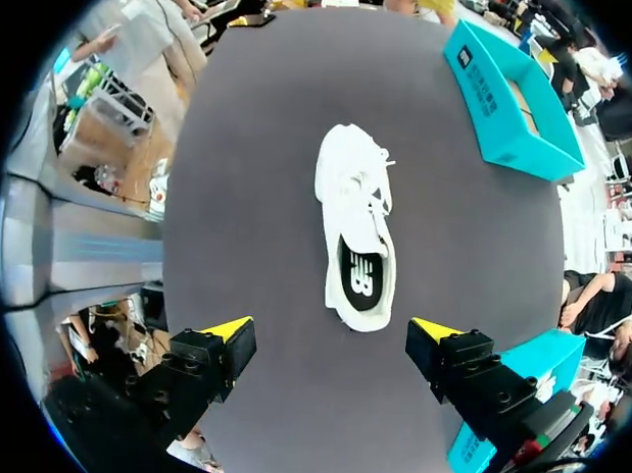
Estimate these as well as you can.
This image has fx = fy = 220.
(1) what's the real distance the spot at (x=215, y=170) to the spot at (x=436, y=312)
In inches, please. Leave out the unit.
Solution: 18
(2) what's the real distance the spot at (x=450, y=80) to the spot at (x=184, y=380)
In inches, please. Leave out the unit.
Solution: 25
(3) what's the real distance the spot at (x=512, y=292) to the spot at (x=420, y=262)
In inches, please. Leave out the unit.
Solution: 10
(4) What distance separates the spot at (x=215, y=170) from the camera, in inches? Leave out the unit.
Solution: 14
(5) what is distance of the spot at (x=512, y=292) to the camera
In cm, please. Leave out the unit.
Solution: 29
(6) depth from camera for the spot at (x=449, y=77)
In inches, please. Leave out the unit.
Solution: 13
